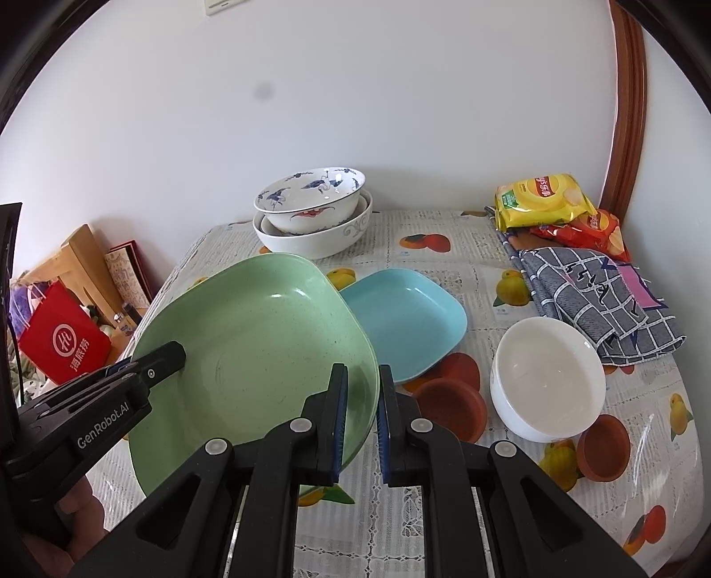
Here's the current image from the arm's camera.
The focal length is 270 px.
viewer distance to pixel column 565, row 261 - 308 mm
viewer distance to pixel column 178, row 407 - 134 mm
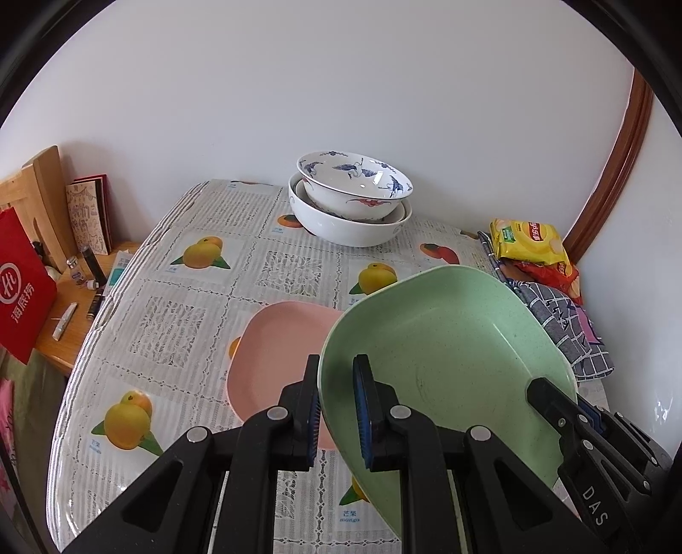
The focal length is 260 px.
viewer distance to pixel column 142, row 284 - 271 mm
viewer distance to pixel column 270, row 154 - 441 mm
